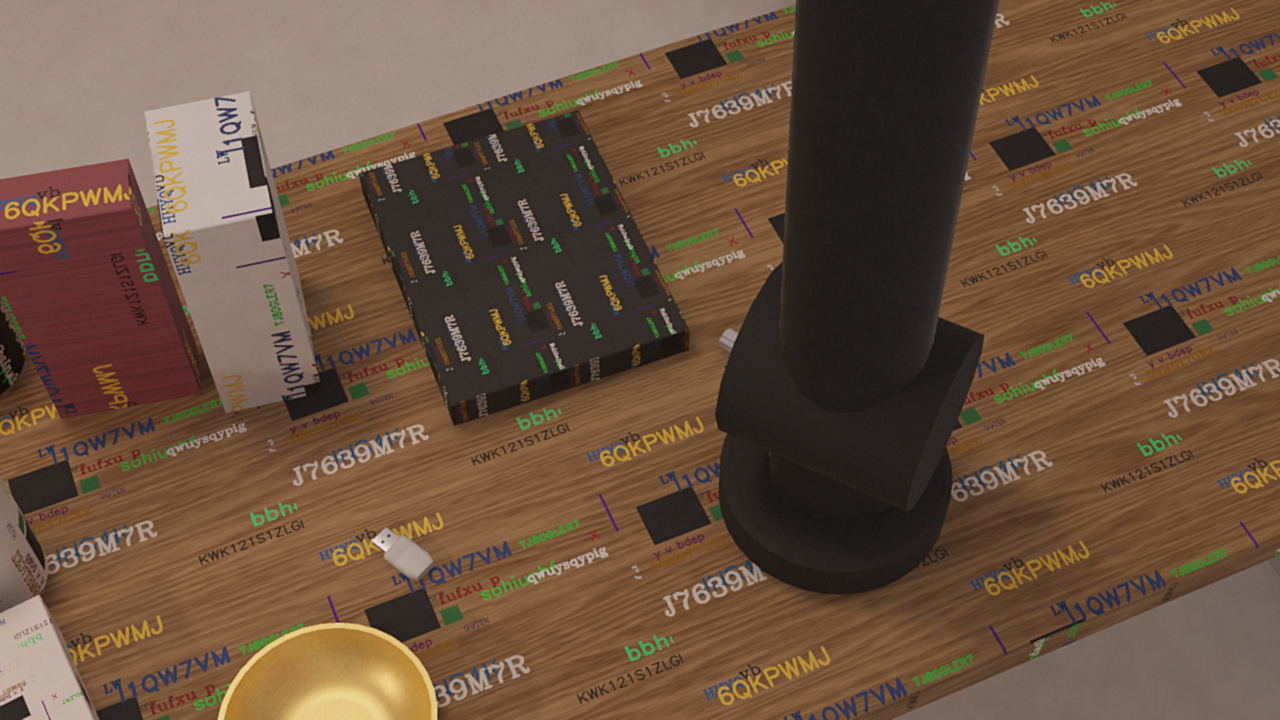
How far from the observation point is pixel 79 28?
2331mm

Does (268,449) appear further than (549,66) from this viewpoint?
No

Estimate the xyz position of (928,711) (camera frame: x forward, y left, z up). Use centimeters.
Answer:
(175.8, -29.0, -35.3)

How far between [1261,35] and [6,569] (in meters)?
0.932

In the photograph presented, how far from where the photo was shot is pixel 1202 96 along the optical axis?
4.078ft

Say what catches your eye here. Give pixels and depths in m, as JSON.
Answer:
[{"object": "box", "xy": [521, 266], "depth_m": 1.127}]

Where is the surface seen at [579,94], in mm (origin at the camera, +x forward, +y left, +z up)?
(1248, 43, 189)

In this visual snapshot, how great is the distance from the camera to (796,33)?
0.718 m

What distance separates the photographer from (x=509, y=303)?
111.0cm

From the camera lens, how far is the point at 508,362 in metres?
1.083

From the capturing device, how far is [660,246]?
1.166m

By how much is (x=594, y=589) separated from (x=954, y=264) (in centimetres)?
33.6

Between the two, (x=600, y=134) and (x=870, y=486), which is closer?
(x=870, y=486)

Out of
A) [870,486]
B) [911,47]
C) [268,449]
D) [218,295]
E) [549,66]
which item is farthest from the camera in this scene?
[549,66]

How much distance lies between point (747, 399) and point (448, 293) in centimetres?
26.8

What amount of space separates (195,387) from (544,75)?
1.254 metres

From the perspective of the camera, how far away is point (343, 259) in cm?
116.2

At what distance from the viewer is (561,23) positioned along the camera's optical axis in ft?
7.647
